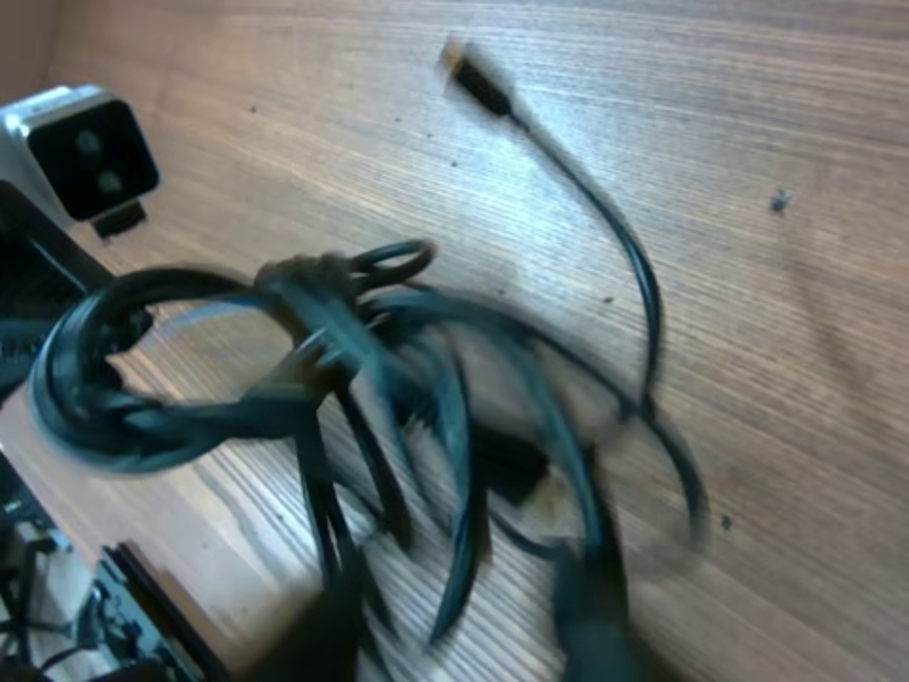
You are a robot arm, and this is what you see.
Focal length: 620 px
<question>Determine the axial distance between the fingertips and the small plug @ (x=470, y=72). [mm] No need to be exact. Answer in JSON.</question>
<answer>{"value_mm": 324}</answer>
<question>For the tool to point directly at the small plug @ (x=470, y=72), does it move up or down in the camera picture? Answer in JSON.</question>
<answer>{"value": "up"}</answer>
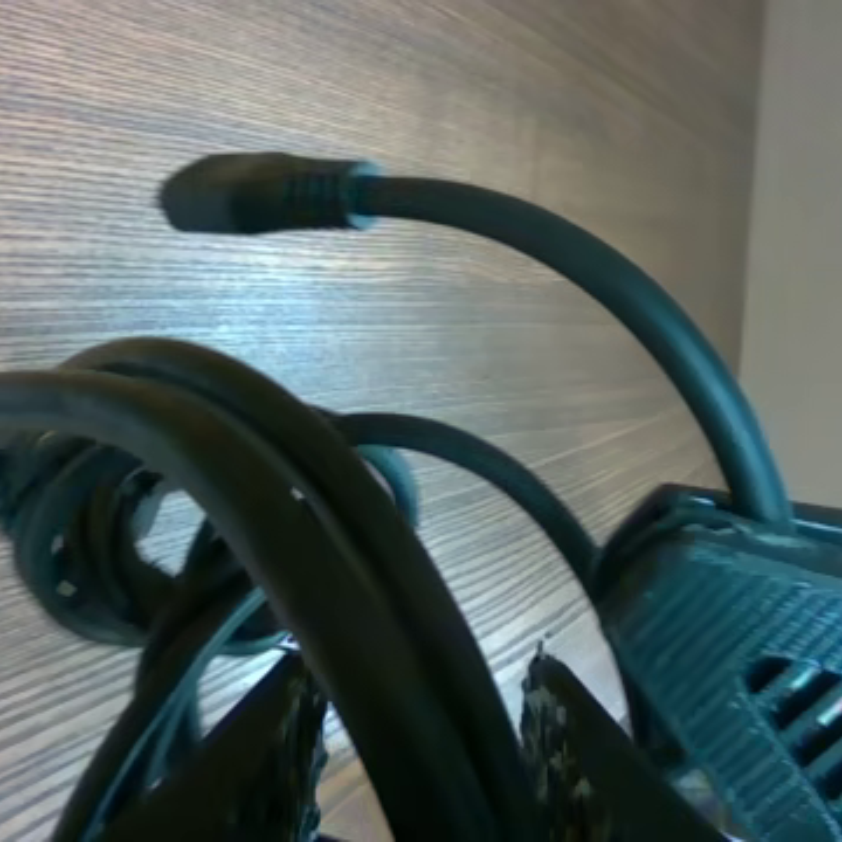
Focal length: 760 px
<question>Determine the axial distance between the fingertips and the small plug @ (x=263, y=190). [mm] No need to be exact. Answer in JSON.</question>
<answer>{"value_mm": 50}</answer>
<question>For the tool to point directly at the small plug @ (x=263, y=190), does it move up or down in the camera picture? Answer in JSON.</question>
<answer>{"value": "up"}</answer>
